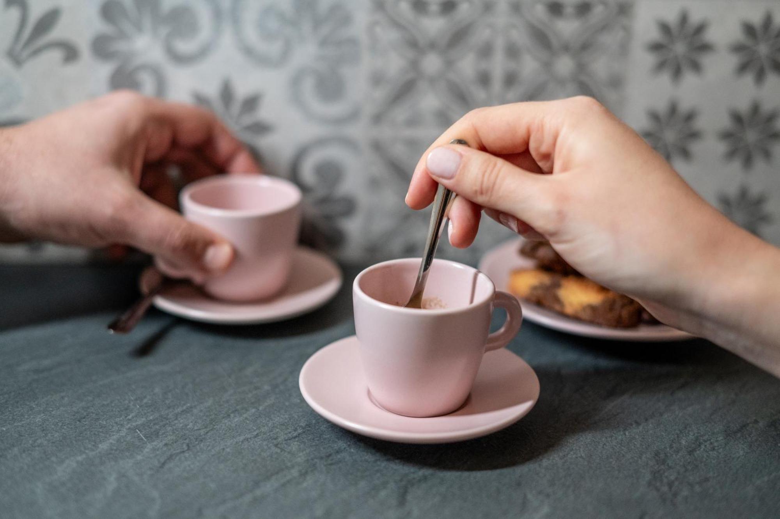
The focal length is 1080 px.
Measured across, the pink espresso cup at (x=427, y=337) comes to 0.08 m.
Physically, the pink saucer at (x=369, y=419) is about 0.12 m in length.
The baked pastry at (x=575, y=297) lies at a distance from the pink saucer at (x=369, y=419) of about 0.17 m.
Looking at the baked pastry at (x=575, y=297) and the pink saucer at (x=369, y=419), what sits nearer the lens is the pink saucer.
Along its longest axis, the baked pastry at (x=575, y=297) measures 0.08 m.
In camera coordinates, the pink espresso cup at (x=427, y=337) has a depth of 0.51 m.
